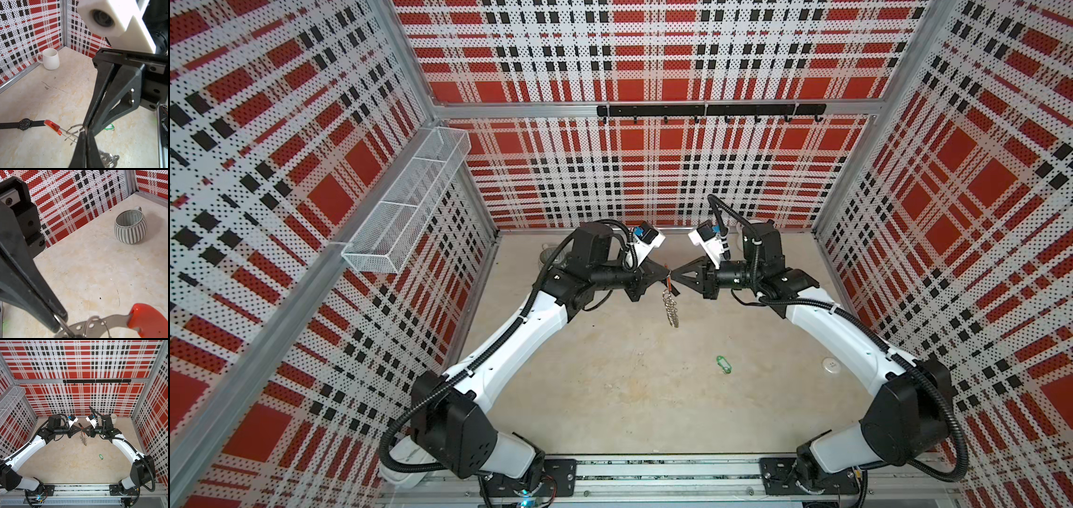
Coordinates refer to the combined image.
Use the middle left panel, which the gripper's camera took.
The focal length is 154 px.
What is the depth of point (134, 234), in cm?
48.6
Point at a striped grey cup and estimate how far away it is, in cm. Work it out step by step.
Position in the image: (130, 227)
Edges: (125, 210), (135, 243)
Span in pixels = sqrt((135 - 125)**2 + (243 - 210)**2) = 34 px
Actual span ~ 11.0 cm
Distance from the camera = focal length * actual span / span in pixels = 154 * 11.0 / 34 = 49.8 cm
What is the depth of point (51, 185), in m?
0.645
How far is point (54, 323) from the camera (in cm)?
10.1
